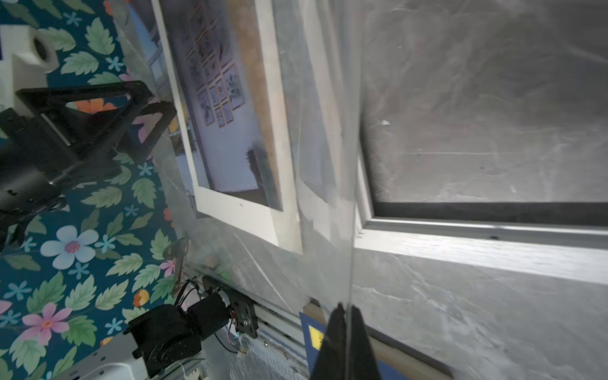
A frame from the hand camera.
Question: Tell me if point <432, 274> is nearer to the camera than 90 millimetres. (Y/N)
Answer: N.

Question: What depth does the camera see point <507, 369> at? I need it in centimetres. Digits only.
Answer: 18.0

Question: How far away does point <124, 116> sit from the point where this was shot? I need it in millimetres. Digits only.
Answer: 255

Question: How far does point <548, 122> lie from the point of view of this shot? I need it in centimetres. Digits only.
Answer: 12.4

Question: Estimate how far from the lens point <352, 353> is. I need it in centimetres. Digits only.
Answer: 7.1

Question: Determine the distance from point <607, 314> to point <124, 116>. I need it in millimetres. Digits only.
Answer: 378

